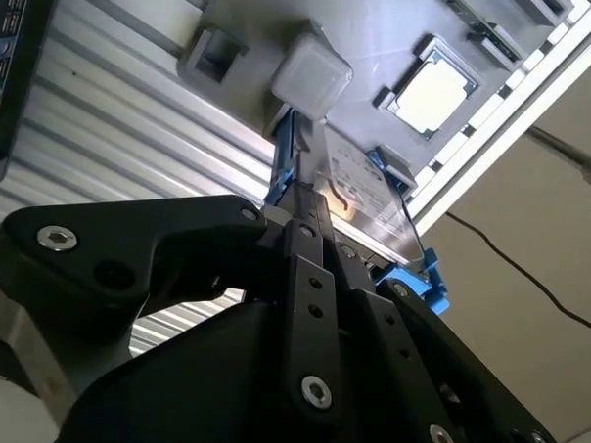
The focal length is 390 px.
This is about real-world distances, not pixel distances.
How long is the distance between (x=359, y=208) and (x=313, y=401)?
0.17m

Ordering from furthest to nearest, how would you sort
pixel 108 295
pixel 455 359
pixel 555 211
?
pixel 555 211, pixel 455 359, pixel 108 295

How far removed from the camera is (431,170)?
35.1 centimetres

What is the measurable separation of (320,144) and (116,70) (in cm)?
17.6

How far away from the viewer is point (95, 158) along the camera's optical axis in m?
0.34

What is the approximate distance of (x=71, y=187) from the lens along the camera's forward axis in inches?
13.85

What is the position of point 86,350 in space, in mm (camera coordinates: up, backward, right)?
(-23, -68, -37)

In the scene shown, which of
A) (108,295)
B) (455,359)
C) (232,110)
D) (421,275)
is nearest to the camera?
(108,295)

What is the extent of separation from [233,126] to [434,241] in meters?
1.24

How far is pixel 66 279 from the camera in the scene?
65mm

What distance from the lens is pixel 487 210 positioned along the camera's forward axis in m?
1.35

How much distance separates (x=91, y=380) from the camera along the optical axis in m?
0.06

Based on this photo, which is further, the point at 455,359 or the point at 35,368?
the point at 455,359

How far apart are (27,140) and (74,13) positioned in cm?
11.9

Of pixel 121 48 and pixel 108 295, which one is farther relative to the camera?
pixel 121 48

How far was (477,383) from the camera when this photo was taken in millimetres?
91

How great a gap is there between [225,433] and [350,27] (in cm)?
28.5

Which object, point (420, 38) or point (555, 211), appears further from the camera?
point (555, 211)

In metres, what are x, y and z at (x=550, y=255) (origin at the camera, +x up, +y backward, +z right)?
(-0.130, -1.474, 0.968)

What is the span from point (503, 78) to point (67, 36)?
334 millimetres

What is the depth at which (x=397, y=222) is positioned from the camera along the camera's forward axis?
245 mm

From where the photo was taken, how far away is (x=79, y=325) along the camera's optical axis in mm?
67

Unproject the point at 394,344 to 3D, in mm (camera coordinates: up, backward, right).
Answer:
(-27, -86, 22)
